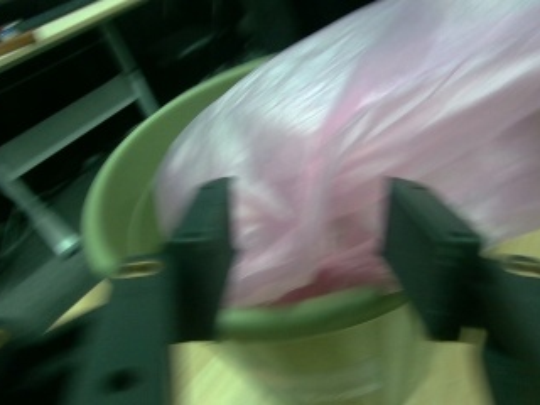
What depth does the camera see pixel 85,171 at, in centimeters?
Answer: 205.0
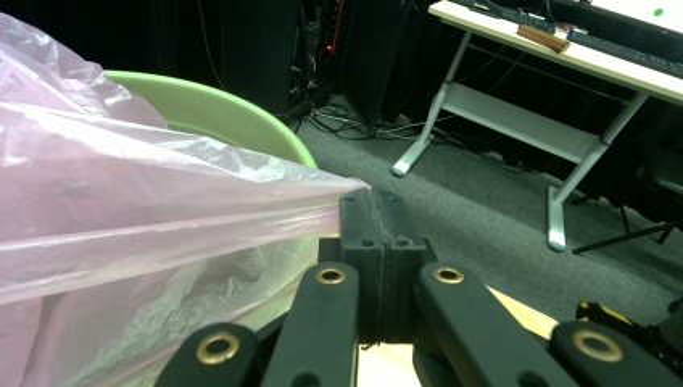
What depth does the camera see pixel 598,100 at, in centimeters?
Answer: 158.6
